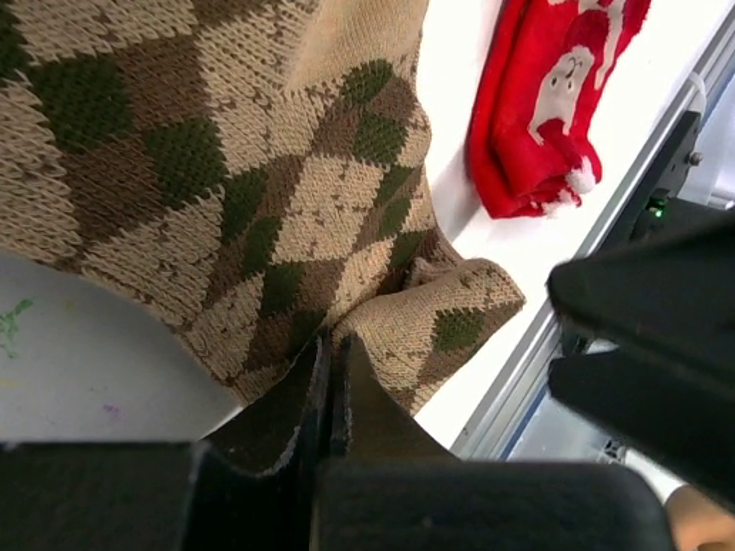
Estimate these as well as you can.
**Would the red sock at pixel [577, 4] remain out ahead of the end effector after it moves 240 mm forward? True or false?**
false

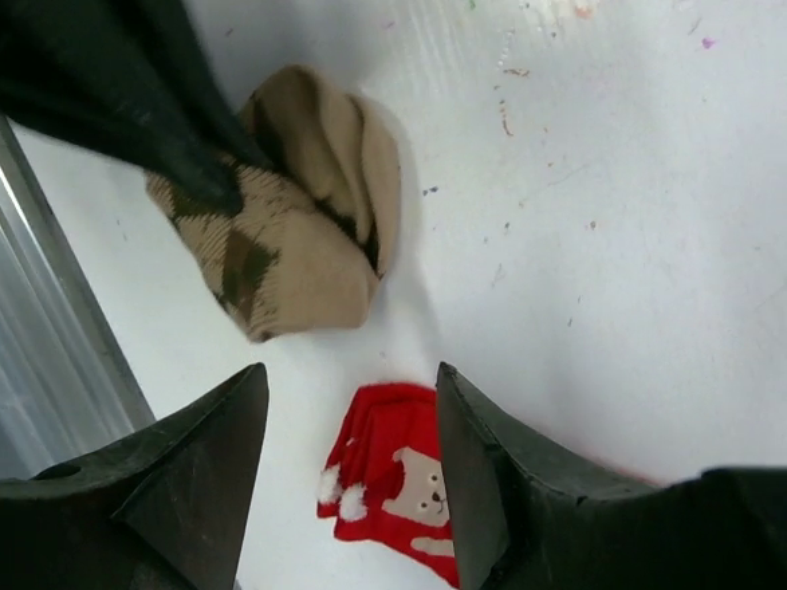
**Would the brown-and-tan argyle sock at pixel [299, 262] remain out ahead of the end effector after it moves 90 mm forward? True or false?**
false

